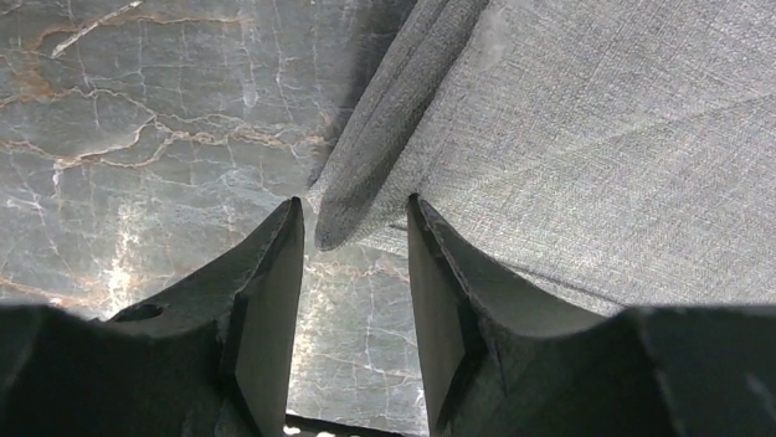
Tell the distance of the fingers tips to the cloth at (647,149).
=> 102 millimeters
